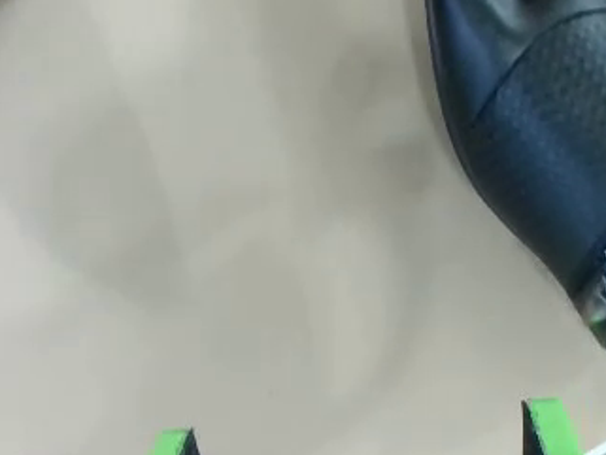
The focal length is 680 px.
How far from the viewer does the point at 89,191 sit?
30.7 cm

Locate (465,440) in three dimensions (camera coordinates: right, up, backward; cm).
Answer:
(9.3, -12.3, -37.5)

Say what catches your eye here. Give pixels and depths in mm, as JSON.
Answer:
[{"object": "table", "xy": [123, 218], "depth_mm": 313}]

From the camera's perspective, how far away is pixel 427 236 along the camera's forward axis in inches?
13.19

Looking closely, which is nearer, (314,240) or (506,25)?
(506,25)

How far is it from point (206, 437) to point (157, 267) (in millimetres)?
99

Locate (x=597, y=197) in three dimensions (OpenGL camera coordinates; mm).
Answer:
(116, 12, -253)

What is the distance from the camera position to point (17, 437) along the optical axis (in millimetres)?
337

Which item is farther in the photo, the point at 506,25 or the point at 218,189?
the point at 218,189

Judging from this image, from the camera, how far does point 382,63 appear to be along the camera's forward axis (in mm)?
307

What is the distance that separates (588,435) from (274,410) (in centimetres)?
19.9

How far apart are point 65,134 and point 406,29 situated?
163mm

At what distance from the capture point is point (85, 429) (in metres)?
0.341

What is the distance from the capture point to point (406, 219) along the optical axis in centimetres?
33.1

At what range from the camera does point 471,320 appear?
0.352 meters

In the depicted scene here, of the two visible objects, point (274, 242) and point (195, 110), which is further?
point (274, 242)

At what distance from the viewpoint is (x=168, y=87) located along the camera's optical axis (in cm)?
29.9

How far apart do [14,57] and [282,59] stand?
122 millimetres
